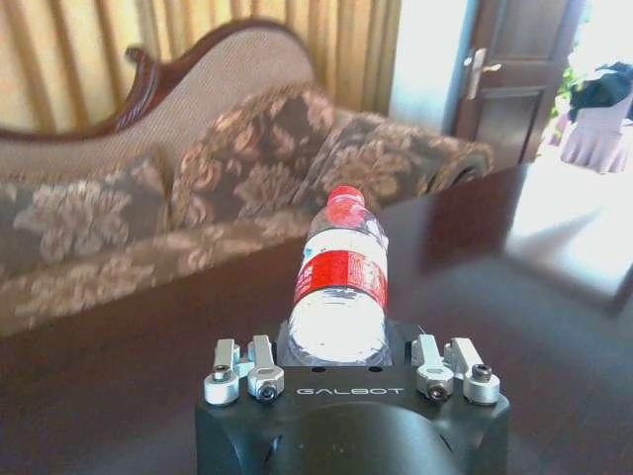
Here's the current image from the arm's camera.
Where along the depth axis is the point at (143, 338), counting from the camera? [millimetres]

about 374 millimetres

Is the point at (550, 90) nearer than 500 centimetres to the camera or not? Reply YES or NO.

YES

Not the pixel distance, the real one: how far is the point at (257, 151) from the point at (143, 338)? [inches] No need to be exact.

about 46 inches

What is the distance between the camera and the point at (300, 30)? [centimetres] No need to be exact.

about 229 centimetres

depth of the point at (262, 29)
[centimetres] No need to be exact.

about 159 centimetres

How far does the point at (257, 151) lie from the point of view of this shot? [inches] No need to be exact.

about 57 inches

